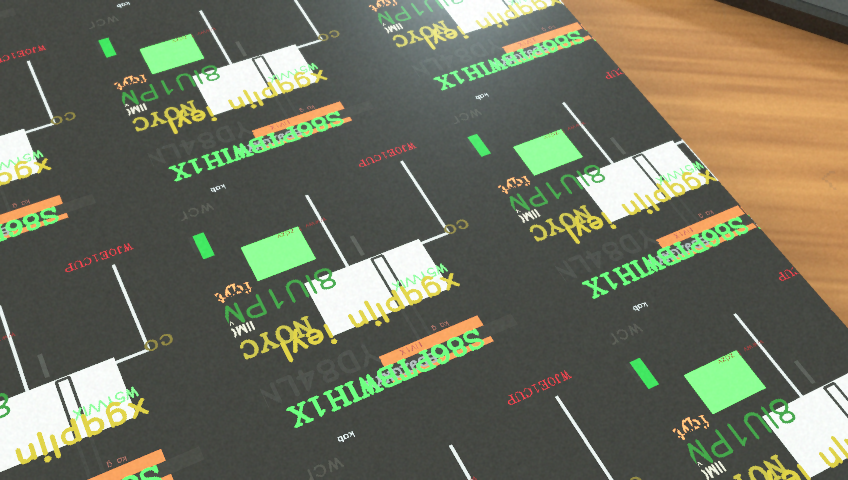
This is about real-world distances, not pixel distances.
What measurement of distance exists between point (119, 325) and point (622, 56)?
0.466ft

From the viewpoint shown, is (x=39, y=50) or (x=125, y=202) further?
(x=39, y=50)

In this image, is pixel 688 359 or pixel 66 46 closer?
pixel 688 359

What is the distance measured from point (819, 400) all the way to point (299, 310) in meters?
0.098

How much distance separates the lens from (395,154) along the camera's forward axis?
0.730 feet

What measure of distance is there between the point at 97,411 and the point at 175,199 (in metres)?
0.049

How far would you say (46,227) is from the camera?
20.7 centimetres

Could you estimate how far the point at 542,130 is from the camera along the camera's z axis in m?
0.228

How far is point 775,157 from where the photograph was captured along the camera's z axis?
0.245 metres

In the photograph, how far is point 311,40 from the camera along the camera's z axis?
0.243 meters

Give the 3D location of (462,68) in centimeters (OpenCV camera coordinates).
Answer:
(0.9, -3.9, 23.9)

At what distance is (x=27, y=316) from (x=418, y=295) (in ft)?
0.240

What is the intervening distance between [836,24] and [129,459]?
20.1 cm

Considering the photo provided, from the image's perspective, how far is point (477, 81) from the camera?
0.777 ft

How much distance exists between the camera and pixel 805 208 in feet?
0.775

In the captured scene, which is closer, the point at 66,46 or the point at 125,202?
the point at 125,202

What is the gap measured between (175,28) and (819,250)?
0.154 metres

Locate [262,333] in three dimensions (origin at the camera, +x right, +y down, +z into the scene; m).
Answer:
(-0.030, 0.017, 0.194)

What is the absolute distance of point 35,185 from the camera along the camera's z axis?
21.3 cm

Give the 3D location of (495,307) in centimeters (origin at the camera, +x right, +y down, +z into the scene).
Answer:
(1.4, 1.3, 20.0)

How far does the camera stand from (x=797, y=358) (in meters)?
0.196
